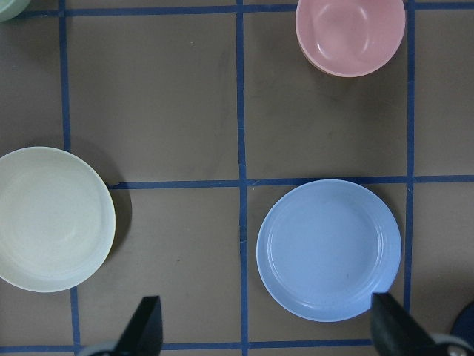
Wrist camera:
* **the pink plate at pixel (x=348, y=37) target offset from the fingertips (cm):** right by 13.8, up by 22.2, forward by 33.2
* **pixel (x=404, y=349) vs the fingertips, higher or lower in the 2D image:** lower
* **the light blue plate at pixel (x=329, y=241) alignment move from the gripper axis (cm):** right by 11.8, down by 6.3
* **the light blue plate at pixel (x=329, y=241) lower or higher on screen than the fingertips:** higher
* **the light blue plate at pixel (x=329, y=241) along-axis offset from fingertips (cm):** 32.7
